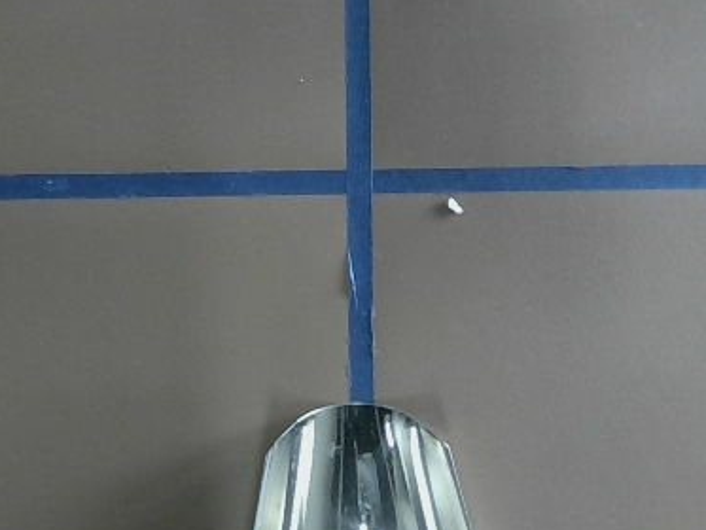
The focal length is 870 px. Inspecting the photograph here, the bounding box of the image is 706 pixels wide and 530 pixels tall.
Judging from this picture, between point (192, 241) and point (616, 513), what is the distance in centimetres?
20.3

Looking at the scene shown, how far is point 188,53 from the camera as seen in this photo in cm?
35.0

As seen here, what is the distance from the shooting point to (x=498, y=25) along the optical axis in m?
0.353

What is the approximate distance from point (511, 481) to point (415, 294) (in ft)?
0.278

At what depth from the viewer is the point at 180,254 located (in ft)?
1.146

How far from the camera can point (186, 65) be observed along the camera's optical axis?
1.147ft

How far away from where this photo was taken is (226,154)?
0.350 meters

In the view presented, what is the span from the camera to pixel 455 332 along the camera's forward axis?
13.87 inches

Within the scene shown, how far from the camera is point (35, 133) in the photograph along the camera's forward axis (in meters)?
0.348

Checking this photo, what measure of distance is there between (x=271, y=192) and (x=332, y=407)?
0.089m

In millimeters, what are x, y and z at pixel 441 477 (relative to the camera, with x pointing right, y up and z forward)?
(35, -83, 343)

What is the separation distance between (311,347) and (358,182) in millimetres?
69

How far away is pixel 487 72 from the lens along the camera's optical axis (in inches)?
13.88

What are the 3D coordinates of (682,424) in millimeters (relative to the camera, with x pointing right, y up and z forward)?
(134, -65, 355)

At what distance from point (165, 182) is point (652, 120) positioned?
19.8 cm

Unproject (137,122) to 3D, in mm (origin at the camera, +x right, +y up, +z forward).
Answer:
(-86, 57, 349)

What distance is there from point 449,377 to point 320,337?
54 millimetres

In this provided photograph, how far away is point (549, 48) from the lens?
0.353 m
